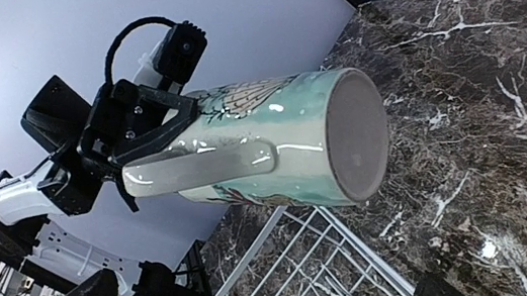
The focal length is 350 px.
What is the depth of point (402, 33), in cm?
56.6
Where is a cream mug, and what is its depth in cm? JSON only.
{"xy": [300, 139], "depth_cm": 16.8}
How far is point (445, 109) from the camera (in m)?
0.400
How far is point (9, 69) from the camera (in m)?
0.600
